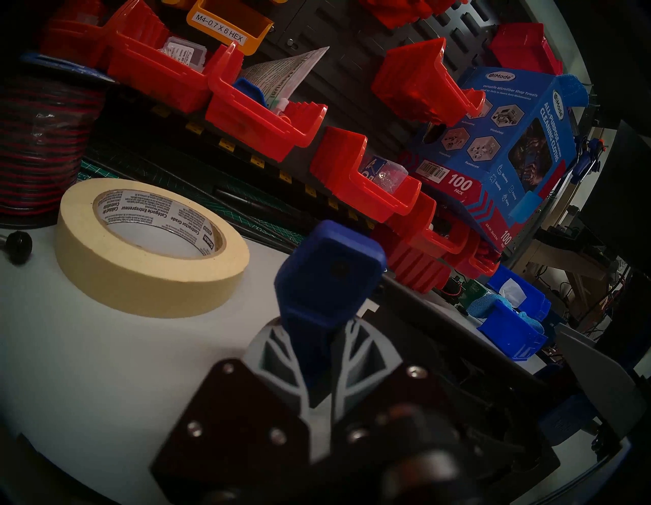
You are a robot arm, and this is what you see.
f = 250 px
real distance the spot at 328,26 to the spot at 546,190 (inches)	17.3
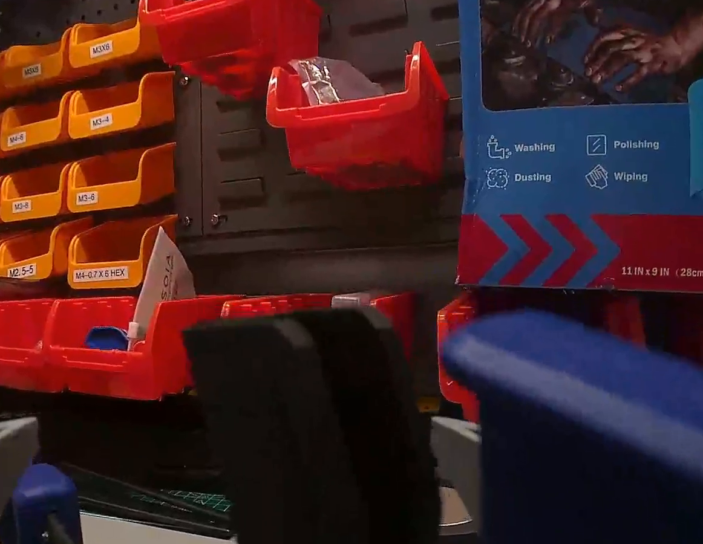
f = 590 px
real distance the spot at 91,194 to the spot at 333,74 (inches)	10.6
